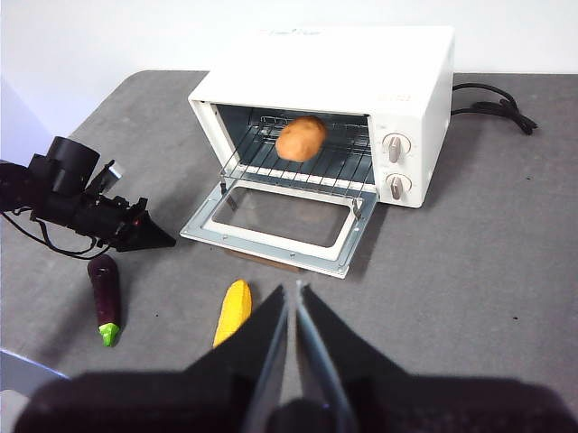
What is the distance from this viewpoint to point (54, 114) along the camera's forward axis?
1.477m

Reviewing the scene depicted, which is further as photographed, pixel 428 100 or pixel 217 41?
pixel 217 41

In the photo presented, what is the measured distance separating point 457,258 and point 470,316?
8.9cm

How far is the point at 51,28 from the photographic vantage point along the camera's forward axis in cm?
113.8

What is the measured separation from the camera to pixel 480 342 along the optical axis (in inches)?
20.06

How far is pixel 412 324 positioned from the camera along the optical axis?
54.2cm

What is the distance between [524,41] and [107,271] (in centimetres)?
85.4

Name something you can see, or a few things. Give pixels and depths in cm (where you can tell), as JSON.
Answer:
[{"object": "purple eggplant", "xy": [106, 293], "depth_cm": 64.5}, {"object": "black power cord", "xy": [509, 108]}, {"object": "cream-white oven", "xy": [362, 54], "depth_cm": 60.1}, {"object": "potato", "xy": [301, 137], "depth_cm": 61.1}]

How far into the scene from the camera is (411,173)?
1.882 feet

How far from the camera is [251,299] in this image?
2.038 feet

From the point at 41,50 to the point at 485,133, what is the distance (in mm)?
1258

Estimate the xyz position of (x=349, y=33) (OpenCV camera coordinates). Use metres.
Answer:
(0.083, -0.287, 0.646)

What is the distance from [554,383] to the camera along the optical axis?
464 millimetres

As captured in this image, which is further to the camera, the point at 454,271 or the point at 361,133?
the point at 361,133

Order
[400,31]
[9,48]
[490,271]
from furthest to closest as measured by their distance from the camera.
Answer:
[9,48]
[400,31]
[490,271]

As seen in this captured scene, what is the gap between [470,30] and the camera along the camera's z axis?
0.783 metres

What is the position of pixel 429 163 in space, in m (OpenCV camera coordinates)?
(0.200, -0.078, 0.614)

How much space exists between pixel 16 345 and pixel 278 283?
43.6 cm
